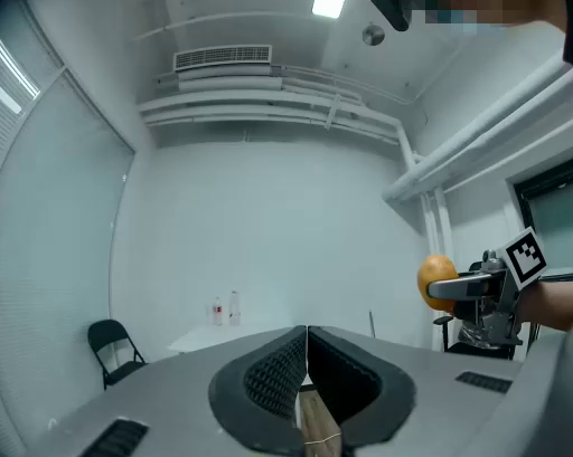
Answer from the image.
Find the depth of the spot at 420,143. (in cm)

158.0 centimetres

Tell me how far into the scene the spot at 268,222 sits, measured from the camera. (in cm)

164.4 centimetres

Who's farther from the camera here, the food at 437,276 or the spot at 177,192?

the spot at 177,192

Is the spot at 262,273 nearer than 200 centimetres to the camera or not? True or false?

true

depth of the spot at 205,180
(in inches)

67.6 inches

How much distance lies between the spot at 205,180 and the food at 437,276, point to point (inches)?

77.4 inches

